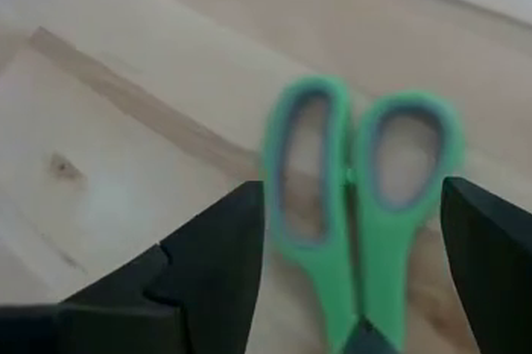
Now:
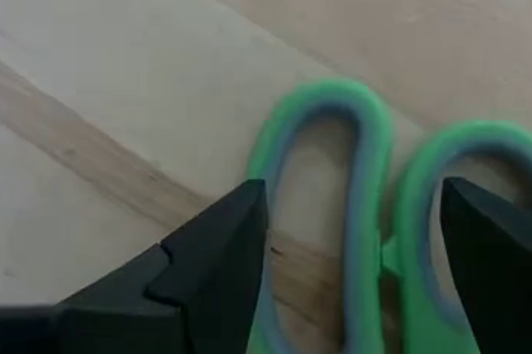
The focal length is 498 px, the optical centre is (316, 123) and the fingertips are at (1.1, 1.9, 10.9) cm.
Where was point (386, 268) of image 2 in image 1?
[349, 181]
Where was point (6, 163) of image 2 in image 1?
[134, 139]
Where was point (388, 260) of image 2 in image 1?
[350, 177]
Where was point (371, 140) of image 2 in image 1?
[335, 106]
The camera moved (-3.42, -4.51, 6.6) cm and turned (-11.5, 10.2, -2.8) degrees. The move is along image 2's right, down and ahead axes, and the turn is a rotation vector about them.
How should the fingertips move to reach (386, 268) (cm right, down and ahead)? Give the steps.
Same point in image 1: (349, 181)
Lens distortion: small
With the camera's turn undone = (349, 181) rotated by (11.5, -10.2, 2.8) degrees = (259, 80)
Shift in y = 80 - 268 = -188 px
Pixels from centre = 80 - 123 = -43 px
Depth = (focal length × move down - pixels from centre × move ahead) / shift = (498 × (-4.51) - (-43) × 6.6) / (-188) = (-2245.98 - (-283.8)) / (-188) = -1962.18 / (-188) = 10.4 cm
Right of the camera = (x - centre x) × depth / focal length = (386 - 316) × 10.4 / 498 = 1.5 cm
Down from the camera = (y - centre y) × depth / focal length = (268 - 123) × 10.4 / 498 = 3.0 cm
From the fingertips = (right, down, depth) - fingertips = (1.5, 3.0, 10.4) - (1.1, 1.9, 10.9) = (0.4, 1.1, -0.5) cm
If I closed now, would that point be between the fingertips? maybe
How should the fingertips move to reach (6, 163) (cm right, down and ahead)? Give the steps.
Same point in image 1: (134, 139)
Lens distortion: small
With the camera's turn undone = (134, 139) rotated by (11.5, -10.2, 2.8) degrees = (23, 23)
Shift in y = 23 - 163 = -140 px
Pixels from centre = 23 - 123 = -100 px
Depth = (focal length × move down - pixels from centre × move ahead) / shift = (498 × (-4.51) - (-100) × 6.6) / (-140) = (-2245.98 - (-660)) / (-140) = -1585.98 / (-140) = 11.3 cm
Right of the camera = (x - centre x) × depth / focal length = (6 - 316) × 11.3 / 498 = -7.0 cm
Down from the camera = (y - centre y) × depth / focal length = (163 - 123) × 11.3 / 498 = 0.9 cm
From the fingertips = (right, down, depth) - fingertips = (-7.0, 0.9, 11.3) - (1.1, 1.9, 10.9) = (-8.1, -1.0, 0.4) cm
If I closed now, would that point be between the fingertips? no
